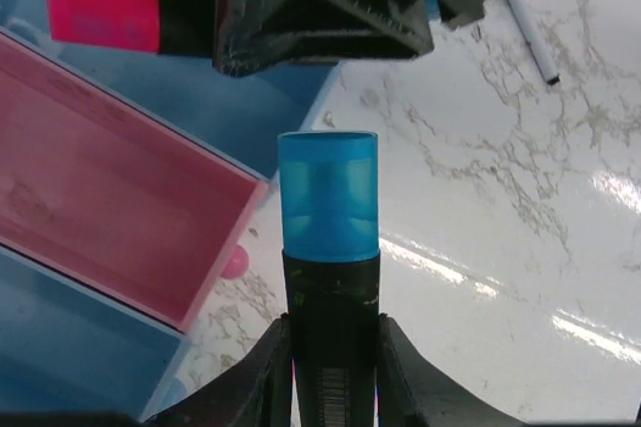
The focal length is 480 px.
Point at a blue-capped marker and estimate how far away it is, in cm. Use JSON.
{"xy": [327, 166], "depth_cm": 11.9}
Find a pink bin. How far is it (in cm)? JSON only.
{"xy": [59, 172], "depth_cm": 25.6}
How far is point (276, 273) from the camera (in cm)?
28.8
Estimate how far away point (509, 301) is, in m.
0.33
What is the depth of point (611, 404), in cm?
35.2
